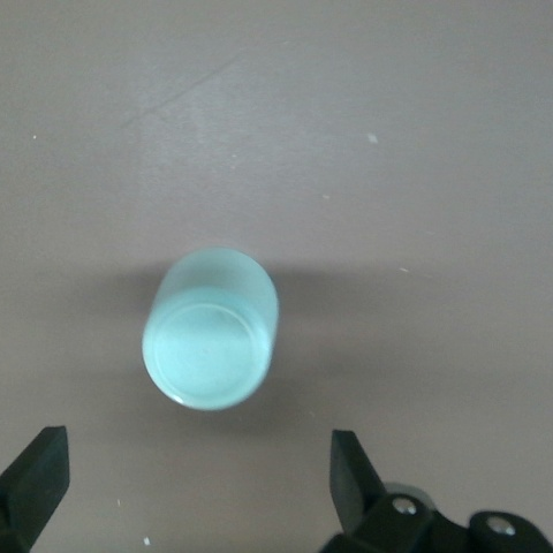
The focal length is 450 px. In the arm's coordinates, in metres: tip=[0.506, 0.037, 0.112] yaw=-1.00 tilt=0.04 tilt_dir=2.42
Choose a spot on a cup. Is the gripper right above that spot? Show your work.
Cup: at (210, 339)
Spot straight below the gripper: (211, 401)
Error right in the picture ~ 0.000 m
Error up in the picture ~ 0.028 m
Picture right, in the arm's axes = (cos(yaw), sin(yaw)) = (cos(-1.00), sin(-1.00)) = (0.540, -0.841)
Picture up, in the arm's axes = (-sin(yaw), cos(yaw)) = (0.841, 0.540)
Move = error right * picture right + error up * picture up = 0.000 * (0.540, -0.841) + 0.028 * (0.841, 0.540) = (0.024, 0.015) m
Target = tip + move = (0.506, 0.037) + (0.024, 0.015) = (0.530, 0.052) m
Distance to move = sqrt(0.024**2 + 0.015**2) = 0.028 m
Lined up (within 0.02 m)? 0.028 >= 0.02, so no
